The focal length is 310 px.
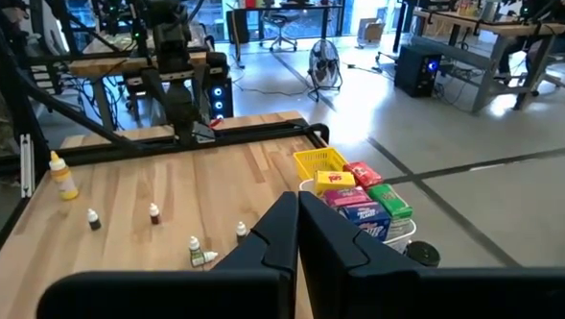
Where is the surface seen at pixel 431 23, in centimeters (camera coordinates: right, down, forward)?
(161.9, -148.0, 340.2)

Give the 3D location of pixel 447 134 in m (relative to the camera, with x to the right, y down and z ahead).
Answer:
(1.451, -0.225, 2.775)

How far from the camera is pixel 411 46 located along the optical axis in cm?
342.5

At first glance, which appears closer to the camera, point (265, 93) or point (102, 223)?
point (102, 223)

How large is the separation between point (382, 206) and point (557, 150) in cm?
293.2

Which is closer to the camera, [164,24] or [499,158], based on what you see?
[164,24]

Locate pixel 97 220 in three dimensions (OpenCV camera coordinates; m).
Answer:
(-0.370, 0.122, 0.611)

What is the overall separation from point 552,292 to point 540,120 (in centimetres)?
385.5

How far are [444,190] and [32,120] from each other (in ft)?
7.219

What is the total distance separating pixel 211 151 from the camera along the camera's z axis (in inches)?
34.74

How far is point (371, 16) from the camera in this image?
518.5 cm

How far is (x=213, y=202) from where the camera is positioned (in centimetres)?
70.1

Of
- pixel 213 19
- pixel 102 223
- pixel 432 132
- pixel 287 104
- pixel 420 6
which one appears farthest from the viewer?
pixel 213 19

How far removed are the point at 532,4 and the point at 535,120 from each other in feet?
3.425

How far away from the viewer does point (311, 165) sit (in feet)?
2.578

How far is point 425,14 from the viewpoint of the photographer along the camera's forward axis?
11.076 ft

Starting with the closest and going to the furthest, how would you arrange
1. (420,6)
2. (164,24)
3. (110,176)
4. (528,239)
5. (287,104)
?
(164,24)
(110,176)
(528,239)
(287,104)
(420,6)

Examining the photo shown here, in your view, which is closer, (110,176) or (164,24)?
(164,24)

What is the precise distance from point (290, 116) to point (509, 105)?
3.289 meters

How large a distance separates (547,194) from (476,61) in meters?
1.450

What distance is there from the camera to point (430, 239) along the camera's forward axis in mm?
1743

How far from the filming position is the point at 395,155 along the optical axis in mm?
2474

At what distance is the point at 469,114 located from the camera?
10.173 ft
